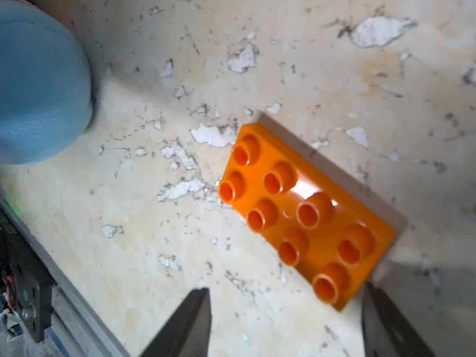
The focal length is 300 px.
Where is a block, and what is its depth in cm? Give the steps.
Location: (329, 238)
Opposite edges: (228, 162), (369, 274)
Apparent size = √((369 - 228)² + (274 - 162)²) = 180 px
True size ≈ 6.1 cm
Distance from the camera = focal length · true size / apparent size = 300 · 6.1 / 180 = 10.2 cm
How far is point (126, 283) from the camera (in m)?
0.193
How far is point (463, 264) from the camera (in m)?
0.085
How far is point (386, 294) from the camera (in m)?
0.089
